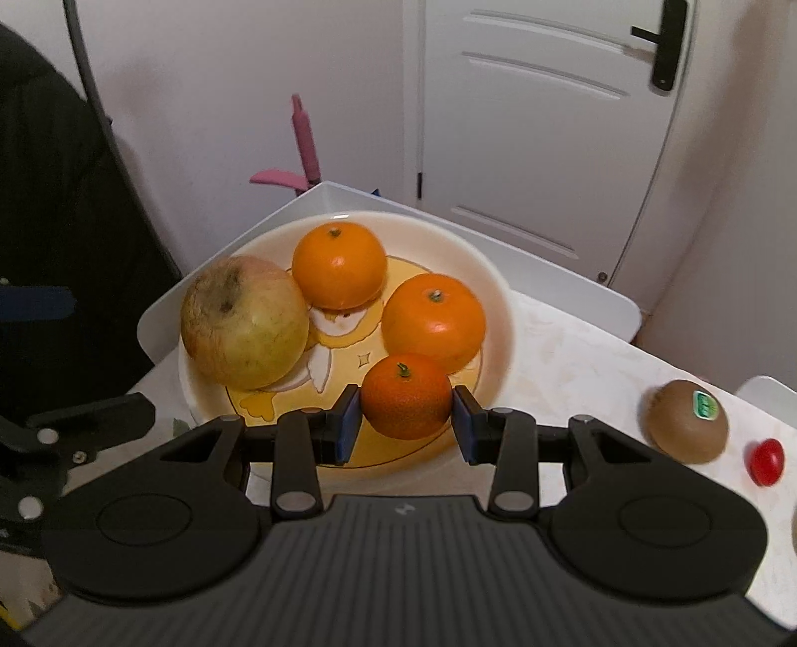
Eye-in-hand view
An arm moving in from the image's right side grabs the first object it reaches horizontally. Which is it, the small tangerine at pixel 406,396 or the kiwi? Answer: The kiwi.
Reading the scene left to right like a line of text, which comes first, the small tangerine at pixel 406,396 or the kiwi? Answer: The small tangerine.
